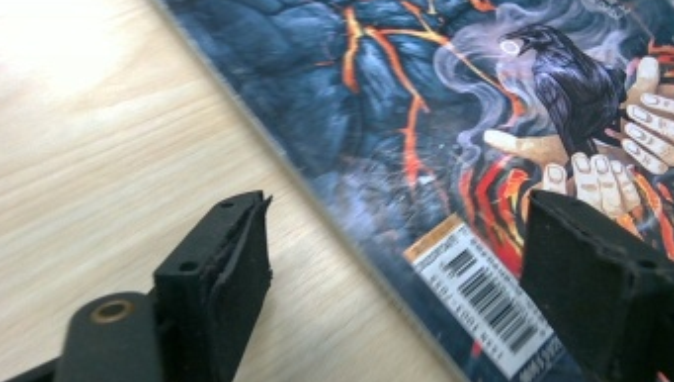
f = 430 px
Question: I want to know how far the point at (354, 187) is from the barcode at (483, 297).
Answer: 4.5 cm

Question: I want to know how far the point at (663, 82) is from the point at (218, 86).
Answer: 16.3 cm

Question: I want to know how far the point at (307, 111) is from the point at (400, 272).
Answer: 5.7 cm

Question: I want to know how far the point at (558, 54) is from the point at (157, 226).
Answer: 15.0 cm

Question: Let me know how far beyond the point at (157, 226) the point at (218, 86) sits along the viewing direction.
Answer: 2.6 cm

